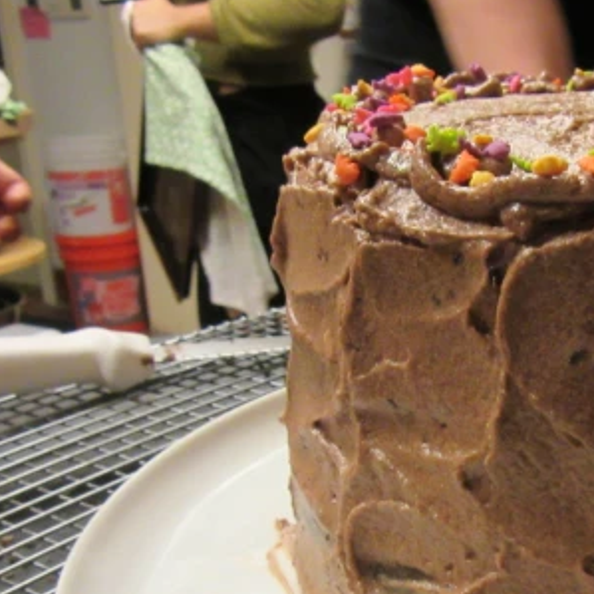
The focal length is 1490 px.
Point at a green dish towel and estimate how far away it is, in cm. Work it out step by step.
Pixel: (209, 165)
Opposite edges: (155, 46), (257, 312)
Size in pixels = sqrt((257 - 155)^2 + (312 - 46)^2) = 285 px
True size ≈ 51.2 cm
Distance from the camera = focal length * true size / size in pixels = 1490 * 51.2 / 285 = 267.7 cm
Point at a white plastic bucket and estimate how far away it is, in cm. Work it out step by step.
Pixel: (90, 187)
Opposite edges: (76, 138), (104, 235)
Size in pixels = sqrt((104 - 76)^2 + (235 - 138)^2) = 101 px
True size ≈ 24.4 cm
Distance from the camera = focal length * true size / size in pixels = 1490 * 24.4 / 101 = 360.0 cm
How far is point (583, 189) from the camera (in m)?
1.111
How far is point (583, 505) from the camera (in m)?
1.165
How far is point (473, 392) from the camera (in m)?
1.176
